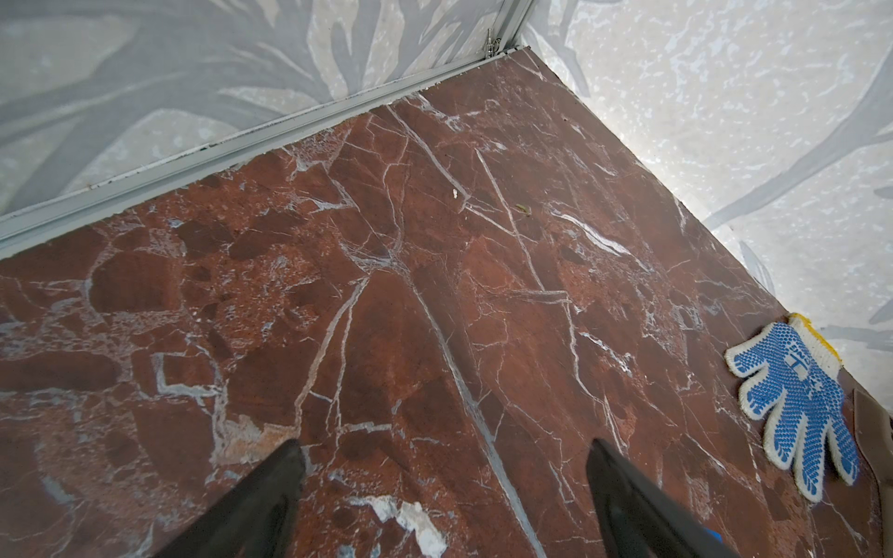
How far do the fingertips need to slide left or right to match up with the blue-dotted glove?
a) 37 cm left
b) 37 cm right
b
How far ahead of your fingertips is the blue-dotted glove, counting only the way the gripper faces?
a) 18 cm
b) 10 cm
a
